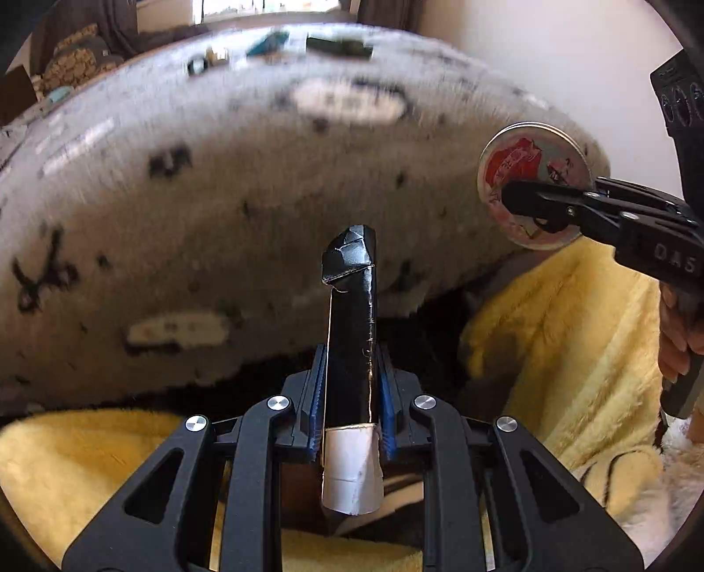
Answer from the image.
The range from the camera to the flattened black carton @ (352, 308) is 4.6 inches.
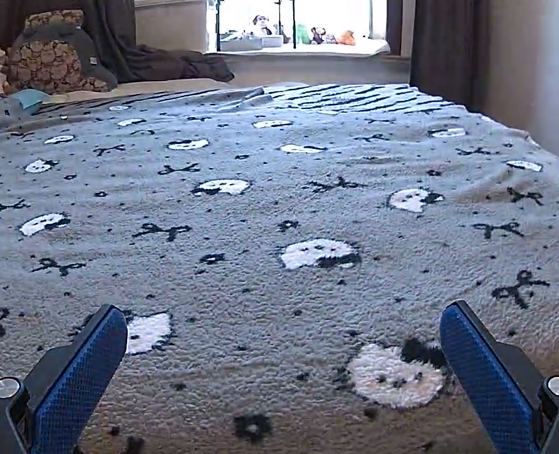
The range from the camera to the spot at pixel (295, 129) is 35.4 inches.
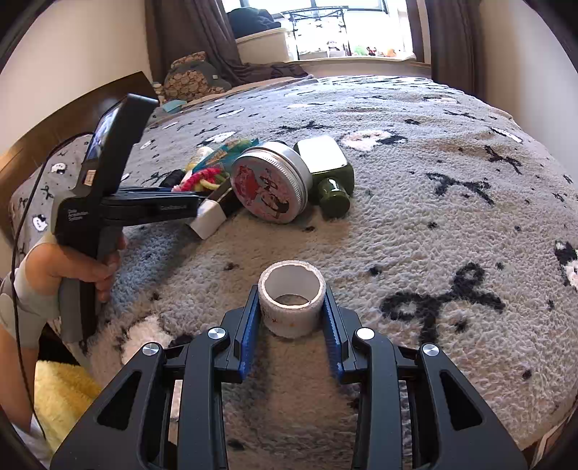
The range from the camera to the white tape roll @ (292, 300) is 4.9 inches.
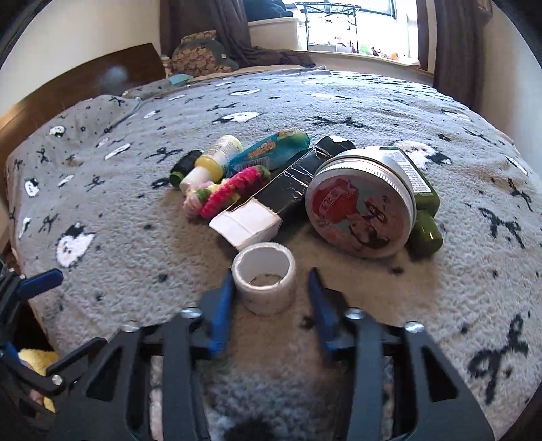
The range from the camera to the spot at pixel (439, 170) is 7.1 inches.
